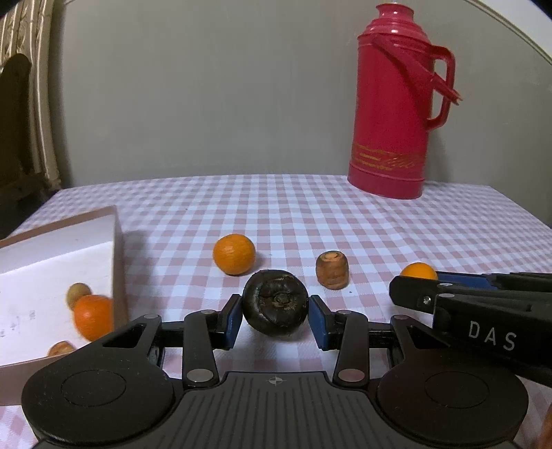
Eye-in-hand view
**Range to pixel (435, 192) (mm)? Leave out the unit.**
449

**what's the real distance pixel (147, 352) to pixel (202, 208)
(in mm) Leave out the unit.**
313

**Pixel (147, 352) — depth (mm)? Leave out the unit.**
67

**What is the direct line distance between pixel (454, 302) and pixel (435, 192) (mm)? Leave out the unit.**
467

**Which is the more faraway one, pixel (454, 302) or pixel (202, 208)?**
pixel (202, 208)

